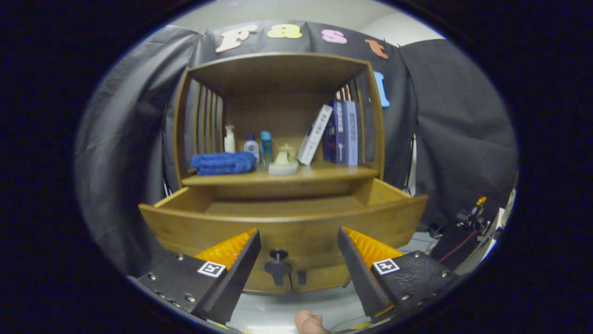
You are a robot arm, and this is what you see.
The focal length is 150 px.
> Which object has the greater depth, point x=195, y=115 or point x=195, y=263? Answer in JSON.
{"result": "point x=195, y=115"}
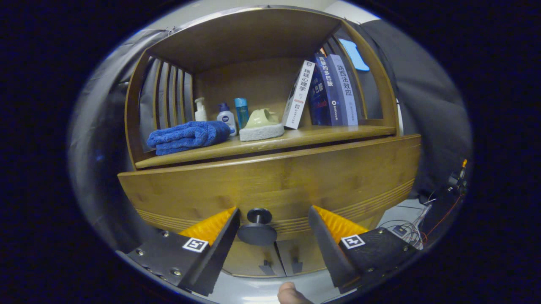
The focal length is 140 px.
> Which object has the greater depth, point x=197, y=80 or point x=298, y=74? Answer in JSON.
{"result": "point x=197, y=80"}
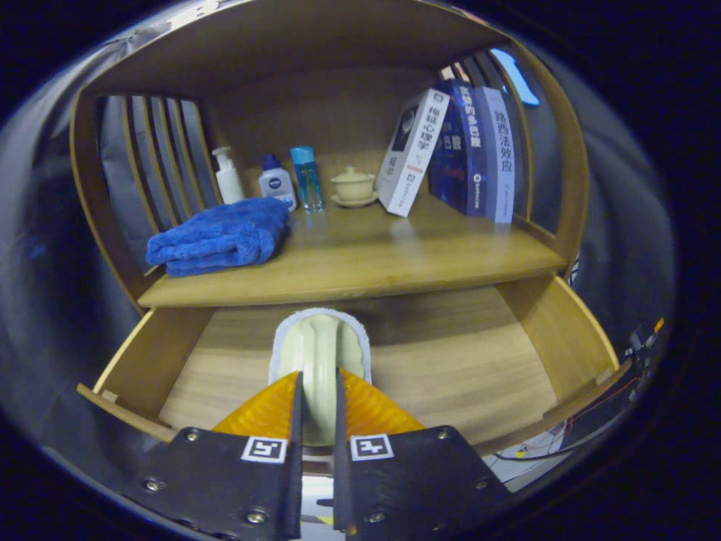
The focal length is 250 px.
> Which object has the greater depth, point x=121, y=200 or point x=181, y=326? Answer in JSON.
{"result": "point x=121, y=200"}
